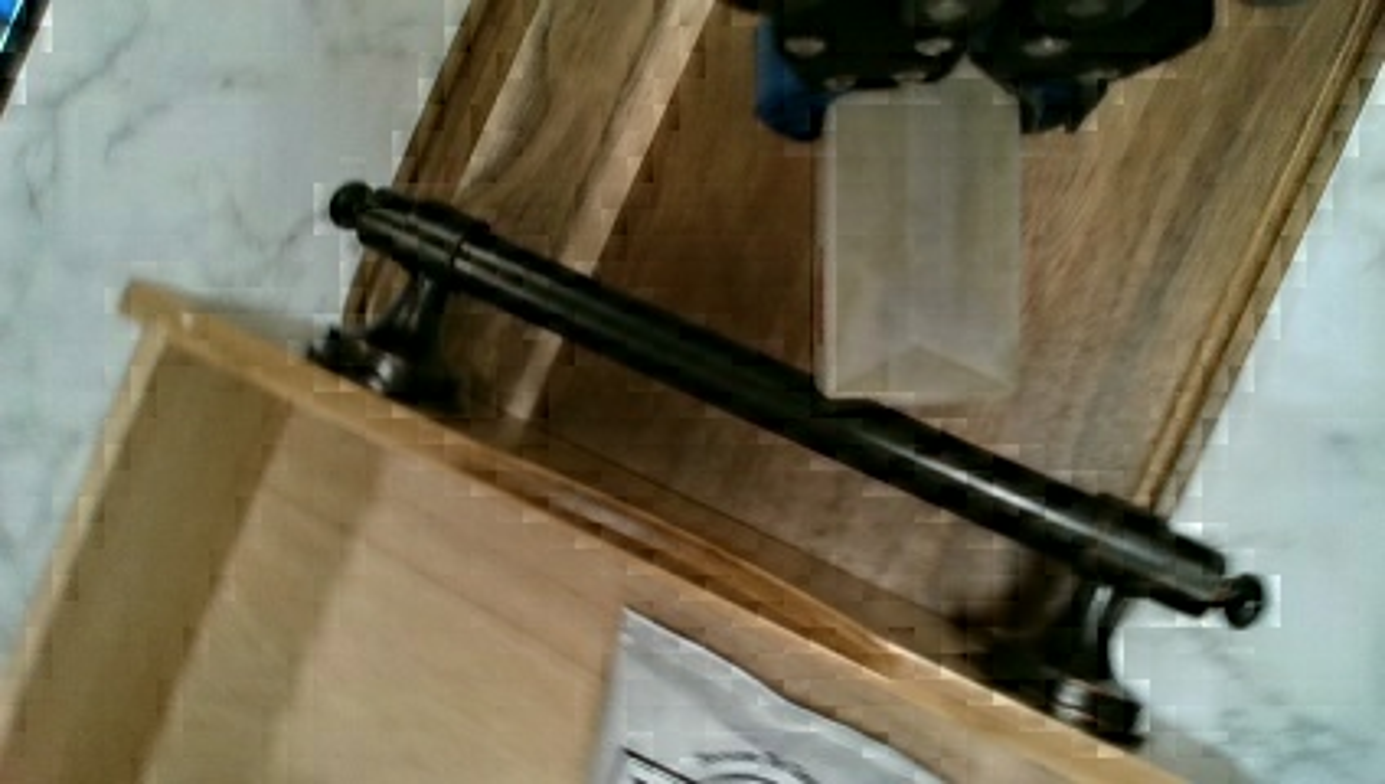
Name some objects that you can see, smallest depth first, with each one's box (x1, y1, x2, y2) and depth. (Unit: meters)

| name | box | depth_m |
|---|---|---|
| white printed packet | [591, 611, 941, 784] | 0.340 |
| brown wooden board | [448, 0, 1382, 621] | 0.352 |
| wooden drawer | [0, 284, 1166, 784] | 0.392 |

